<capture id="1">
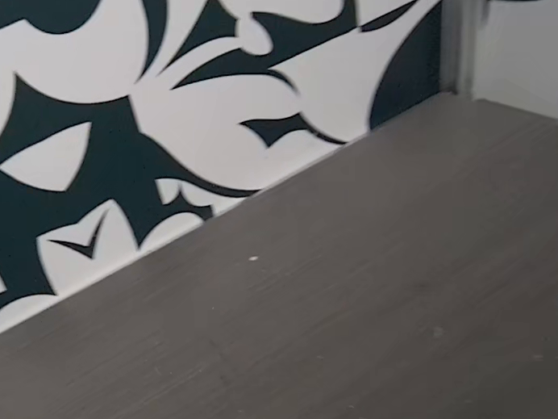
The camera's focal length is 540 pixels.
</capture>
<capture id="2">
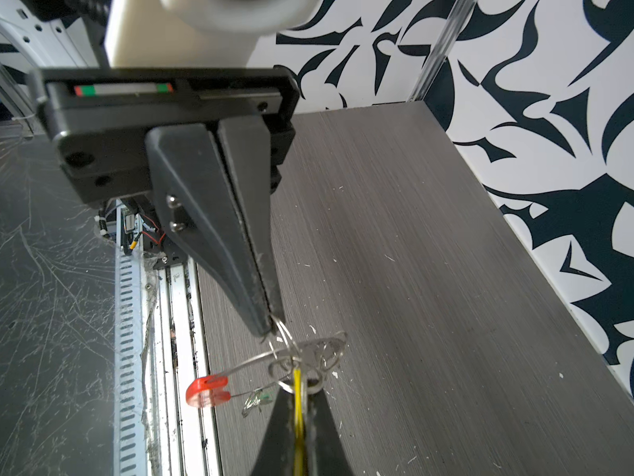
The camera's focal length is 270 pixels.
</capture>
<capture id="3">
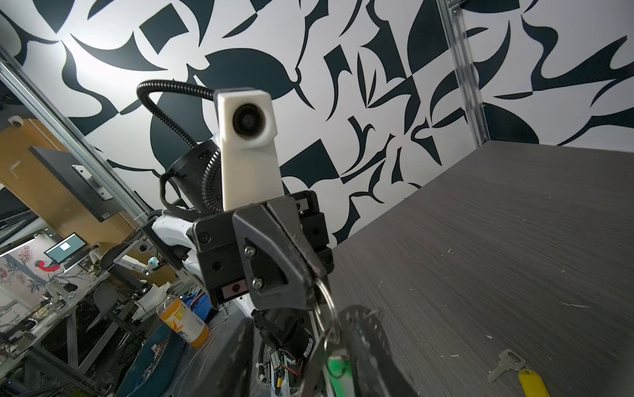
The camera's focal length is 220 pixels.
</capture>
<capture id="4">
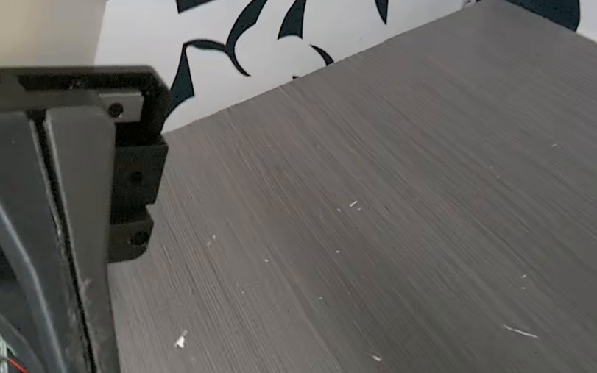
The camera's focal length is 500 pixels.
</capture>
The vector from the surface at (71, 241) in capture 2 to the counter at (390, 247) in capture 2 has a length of 60 centimeters.
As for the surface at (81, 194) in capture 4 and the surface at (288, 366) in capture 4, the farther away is the surface at (288, 366) in capture 4.
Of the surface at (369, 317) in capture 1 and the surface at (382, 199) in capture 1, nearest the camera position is the surface at (369, 317) in capture 1.
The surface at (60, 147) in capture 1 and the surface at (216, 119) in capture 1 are 21 centimeters apart.
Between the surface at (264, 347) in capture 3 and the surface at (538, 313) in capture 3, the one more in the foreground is the surface at (538, 313) in capture 3.
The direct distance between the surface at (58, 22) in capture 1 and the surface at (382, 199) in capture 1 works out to 42 centimeters.
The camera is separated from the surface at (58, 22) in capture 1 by 57 centimeters.
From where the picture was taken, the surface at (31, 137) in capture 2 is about 52 centimeters away.
